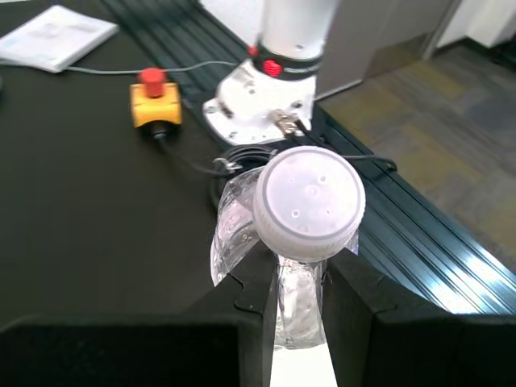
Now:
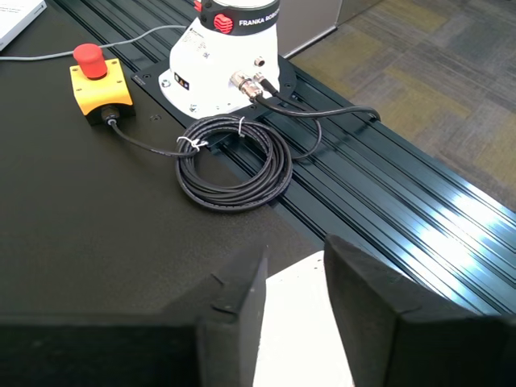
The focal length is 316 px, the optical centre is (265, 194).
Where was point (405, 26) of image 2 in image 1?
[427, 89]
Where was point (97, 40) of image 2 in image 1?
[155, 64]
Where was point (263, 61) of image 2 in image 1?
[300, 104]
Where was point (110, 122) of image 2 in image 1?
[159, 135]
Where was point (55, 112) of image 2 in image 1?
[110, 120]
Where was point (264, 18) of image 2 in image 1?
[307, 69]
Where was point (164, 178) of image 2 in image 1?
[198, 192]
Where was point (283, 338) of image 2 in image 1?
[287, 352]
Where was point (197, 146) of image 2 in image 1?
[232, 168]
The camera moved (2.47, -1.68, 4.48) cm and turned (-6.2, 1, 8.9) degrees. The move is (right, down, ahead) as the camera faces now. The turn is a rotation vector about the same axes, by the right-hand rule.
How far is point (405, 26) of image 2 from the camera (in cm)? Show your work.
Match in image 1: (427, 89)
Lens distortion: small
Corrected for the turn = (427, 89) rotated by (6.2, -1, -8.9) degrees = (406, 26)
Parallax in x = 406 - 405 = 1 px, too small to triangulate
Depth by eye ~ 227.7 cm
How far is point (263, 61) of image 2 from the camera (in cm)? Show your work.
Match in image 1: (300, 104)
Lens distortion: small
Corrected for the turn = (300, 104) rotated by (6.2, -1, -8.9) degrees = (278, 62)
Parallax in x = 278 - 263 = 15 px
Pixels from centre = 278 - 265 = 13 px
Depth = (focal length * move right - pixels from centre * move ahead) / parallax = (316 * 2.47 - 13 * 4.48) / 15 = (780.52 - 58.24) / 15 = 722.28 / 15 = 48.2 cm
